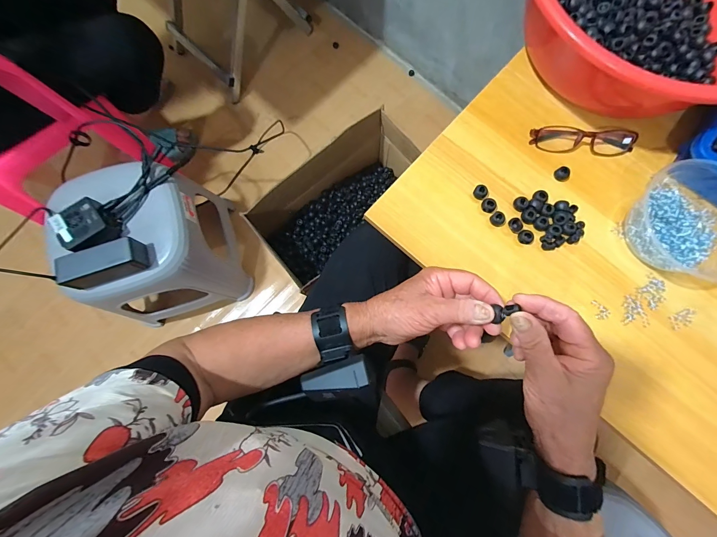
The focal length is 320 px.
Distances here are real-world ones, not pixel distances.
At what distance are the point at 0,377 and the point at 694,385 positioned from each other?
1479 millimetres

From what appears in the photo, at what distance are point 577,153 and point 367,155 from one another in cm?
46.1

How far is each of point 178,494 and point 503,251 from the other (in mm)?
394

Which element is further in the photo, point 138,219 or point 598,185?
point 138,219

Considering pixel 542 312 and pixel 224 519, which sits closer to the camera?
pixel 224 519

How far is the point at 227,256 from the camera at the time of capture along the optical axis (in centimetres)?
82.6

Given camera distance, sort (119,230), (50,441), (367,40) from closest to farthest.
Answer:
1. (50,441)
2. (119,230)
3. (367,40)

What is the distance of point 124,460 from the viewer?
0.184m

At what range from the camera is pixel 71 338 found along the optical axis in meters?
0.911

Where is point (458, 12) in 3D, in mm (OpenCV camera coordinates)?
(246, -628, 785)

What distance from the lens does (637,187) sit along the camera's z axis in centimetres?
41.4

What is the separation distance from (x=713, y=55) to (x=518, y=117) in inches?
10.01

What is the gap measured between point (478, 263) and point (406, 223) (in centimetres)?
10.5

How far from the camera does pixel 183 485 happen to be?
19.6 centimetres

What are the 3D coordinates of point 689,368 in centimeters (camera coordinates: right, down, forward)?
(39.2, 11.8, 38.0)

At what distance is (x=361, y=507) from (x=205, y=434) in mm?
142

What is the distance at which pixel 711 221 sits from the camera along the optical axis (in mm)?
391

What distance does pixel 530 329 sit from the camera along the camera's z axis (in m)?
0.266

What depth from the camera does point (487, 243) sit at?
16.15 inches

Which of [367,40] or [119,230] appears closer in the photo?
[119,230]

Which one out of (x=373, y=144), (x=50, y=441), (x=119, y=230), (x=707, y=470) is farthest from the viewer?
(x=373, y=144)

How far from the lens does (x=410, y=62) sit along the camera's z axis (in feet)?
3.247

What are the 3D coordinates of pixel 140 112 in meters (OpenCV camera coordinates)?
(-0.487, -0.348, 0.715)
